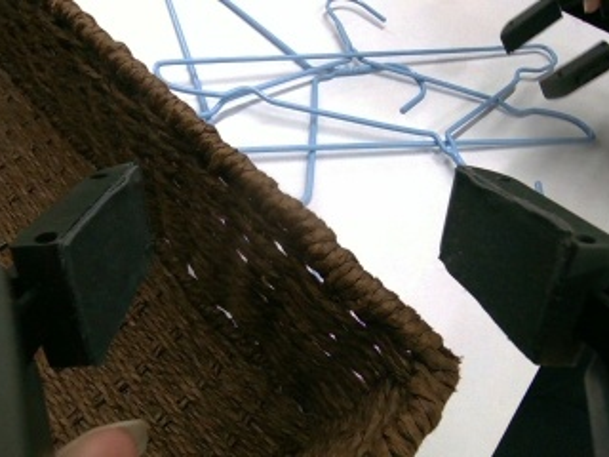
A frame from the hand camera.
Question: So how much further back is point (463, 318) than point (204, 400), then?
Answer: 2.5 inches.

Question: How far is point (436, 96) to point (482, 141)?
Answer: 2.3 inches.

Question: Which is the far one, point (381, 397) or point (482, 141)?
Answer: Point (482, 141).

